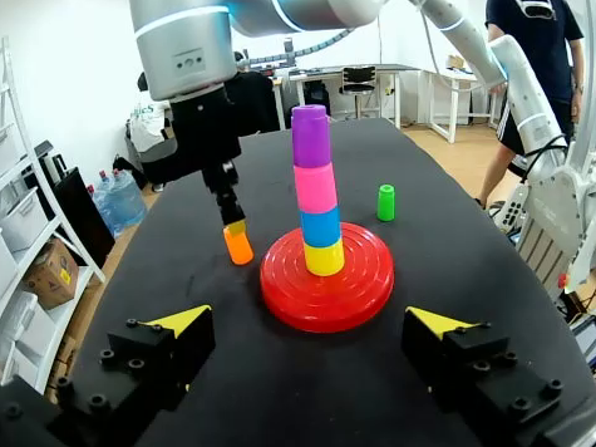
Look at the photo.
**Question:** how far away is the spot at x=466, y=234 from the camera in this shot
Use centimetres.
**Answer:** 35.0 centimetres

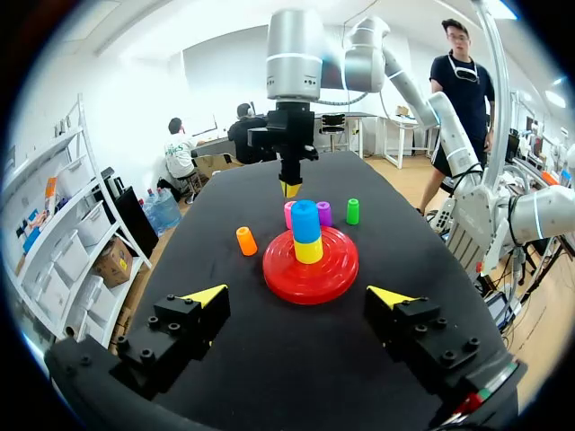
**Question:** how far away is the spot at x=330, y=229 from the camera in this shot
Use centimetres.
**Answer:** 37.1 centimetres

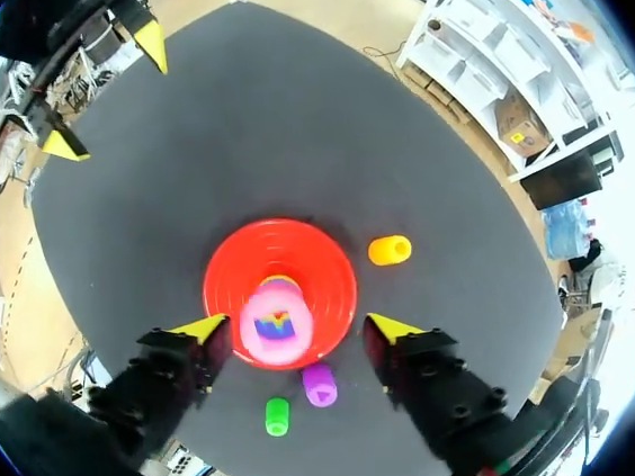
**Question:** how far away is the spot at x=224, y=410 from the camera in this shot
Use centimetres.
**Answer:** 23.3 centimetres

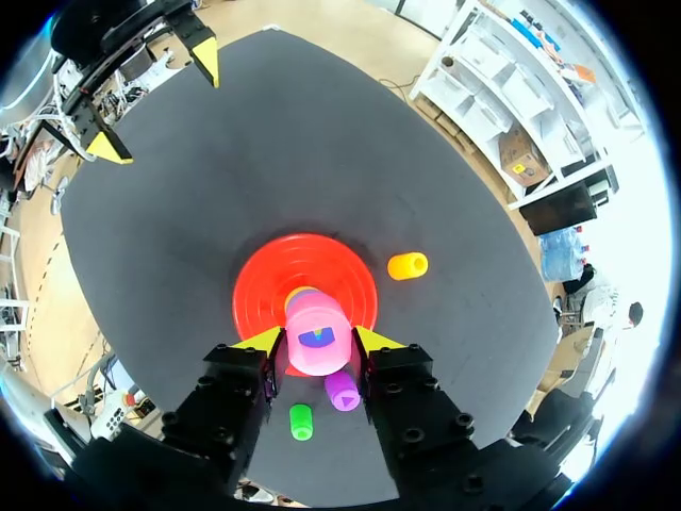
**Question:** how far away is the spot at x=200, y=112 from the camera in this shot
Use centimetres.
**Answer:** 28.3 centimetres

